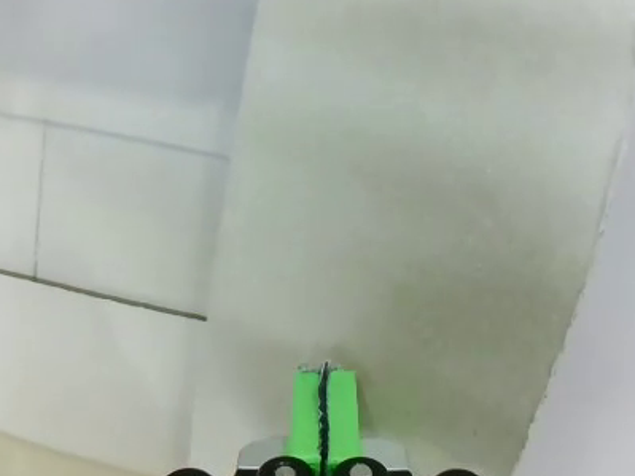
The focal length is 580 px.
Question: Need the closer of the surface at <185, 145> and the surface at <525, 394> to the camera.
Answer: That's the surface at <525, 394>.

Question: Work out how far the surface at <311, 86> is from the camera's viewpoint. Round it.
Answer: About 17cm.

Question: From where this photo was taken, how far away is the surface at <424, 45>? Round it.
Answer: Close to 16cm.

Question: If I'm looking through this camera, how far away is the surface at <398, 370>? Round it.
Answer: 18cm from the camera.

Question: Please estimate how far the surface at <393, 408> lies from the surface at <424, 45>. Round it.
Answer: About 12cm, straight-line.

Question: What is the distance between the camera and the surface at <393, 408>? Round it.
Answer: 18cm or so.

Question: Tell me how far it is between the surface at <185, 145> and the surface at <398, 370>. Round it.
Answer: 17cm or so.

